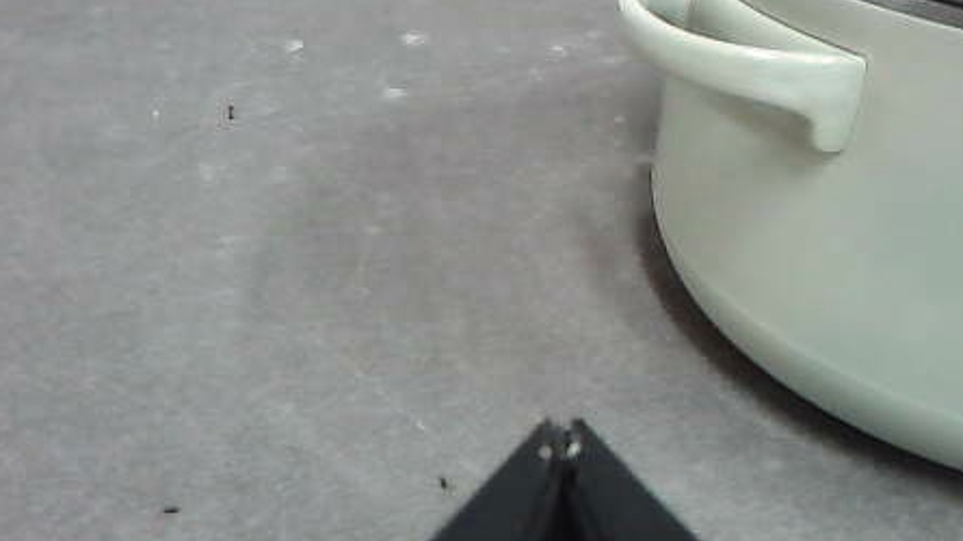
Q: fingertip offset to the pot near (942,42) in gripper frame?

8.1 centimetres right, 4.1 centimetres up and 9.7 centimetres forward from the fingertips.

